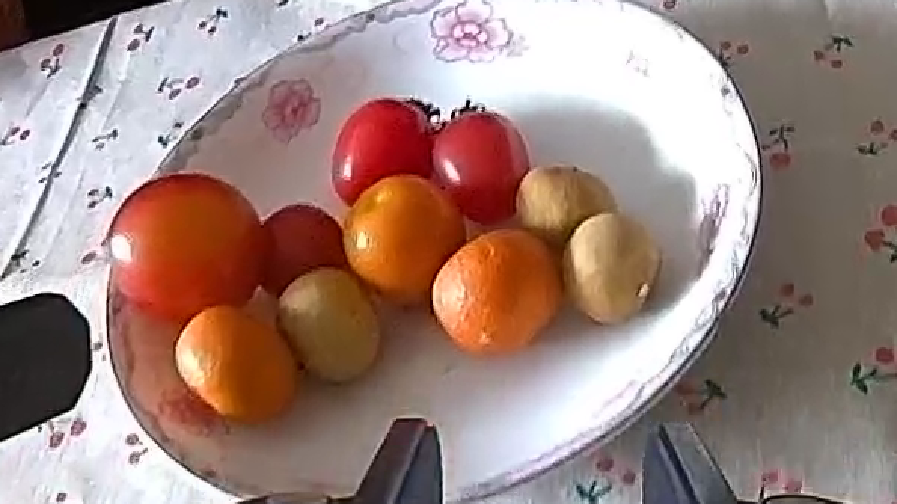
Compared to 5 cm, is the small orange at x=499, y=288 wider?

Nope.

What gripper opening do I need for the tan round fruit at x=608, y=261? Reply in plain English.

Measured across, the tan round fruit at x=608, y=261 comes to 2.4 cm.

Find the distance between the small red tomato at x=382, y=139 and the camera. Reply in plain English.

The scene depth at the small red tomato at x=382, y=139 is 32.3 cm.

